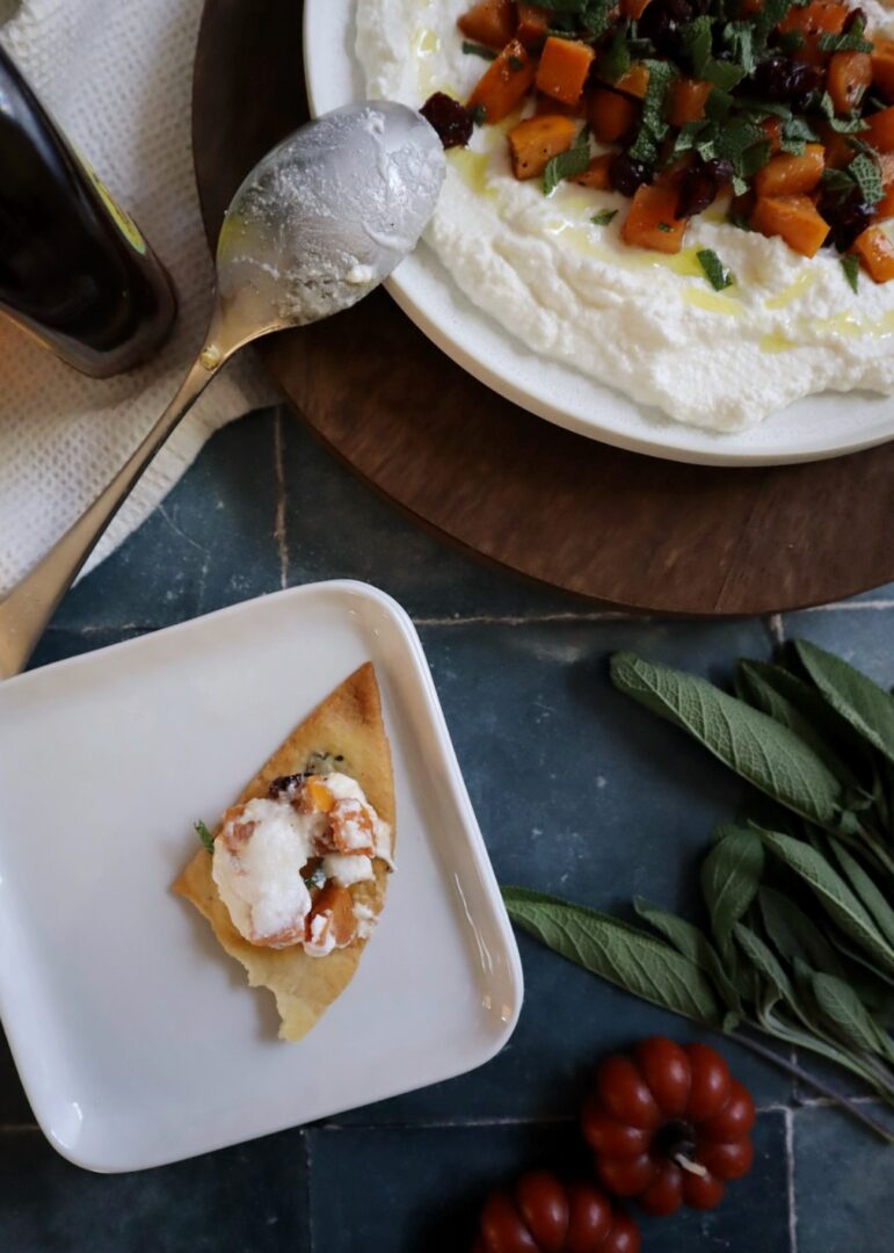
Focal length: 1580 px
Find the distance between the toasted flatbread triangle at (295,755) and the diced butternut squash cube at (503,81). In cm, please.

17.7 cm.

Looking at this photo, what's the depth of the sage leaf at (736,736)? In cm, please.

43.1 cm.

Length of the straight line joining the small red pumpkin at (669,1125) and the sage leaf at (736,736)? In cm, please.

10.8 cm.

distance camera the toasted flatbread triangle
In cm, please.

41.1 cm.

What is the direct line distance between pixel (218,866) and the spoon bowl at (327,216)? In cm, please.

16.4 cm.

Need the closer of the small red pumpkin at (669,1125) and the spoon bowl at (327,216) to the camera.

The spoon bowl.

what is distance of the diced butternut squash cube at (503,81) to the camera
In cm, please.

38.6 cm.

